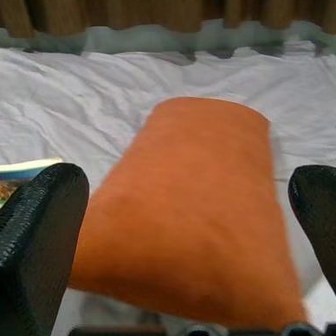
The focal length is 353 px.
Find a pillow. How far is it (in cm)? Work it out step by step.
Pixel: (191, 200)
Edges: (95, 189), (285, 225)
Apparent size = √((285 − 95)² + (225 − 189)²) = 193 px
Physical size ≈ 19.7 cm
Distance from the camera = focal length × physical size ÷ apparent size = 353 × 19.7 ÷ 193 = 36.0 cm
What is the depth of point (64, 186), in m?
0.085
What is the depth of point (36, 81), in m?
0.940
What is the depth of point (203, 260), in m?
0.281
